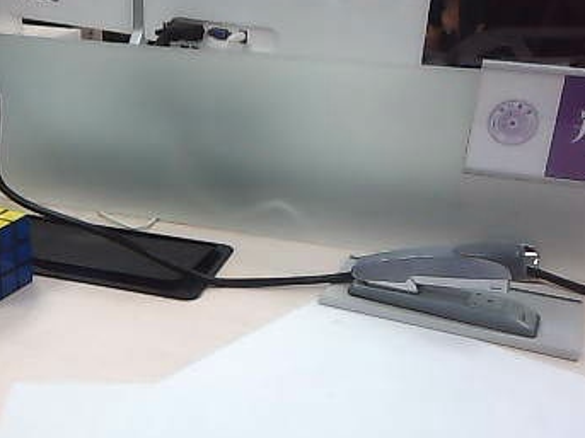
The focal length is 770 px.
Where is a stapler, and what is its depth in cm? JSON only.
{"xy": [447, 282], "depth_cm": 56.7}
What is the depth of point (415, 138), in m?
0.64
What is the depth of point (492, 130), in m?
0.61
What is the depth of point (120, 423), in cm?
45.2
